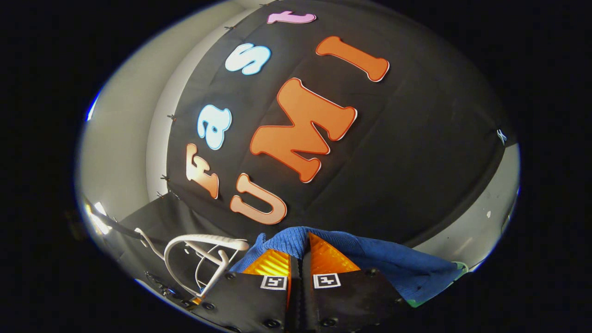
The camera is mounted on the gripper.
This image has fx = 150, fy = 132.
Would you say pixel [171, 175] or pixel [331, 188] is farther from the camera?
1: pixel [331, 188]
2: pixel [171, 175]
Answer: 2
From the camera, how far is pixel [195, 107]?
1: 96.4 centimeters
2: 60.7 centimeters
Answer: 2
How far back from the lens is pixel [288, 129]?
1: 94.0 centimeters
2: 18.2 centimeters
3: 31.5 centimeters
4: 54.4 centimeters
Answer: 4
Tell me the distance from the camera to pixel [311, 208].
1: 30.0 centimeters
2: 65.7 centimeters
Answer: 2
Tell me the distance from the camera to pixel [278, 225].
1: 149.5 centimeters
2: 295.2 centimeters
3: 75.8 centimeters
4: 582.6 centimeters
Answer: 3
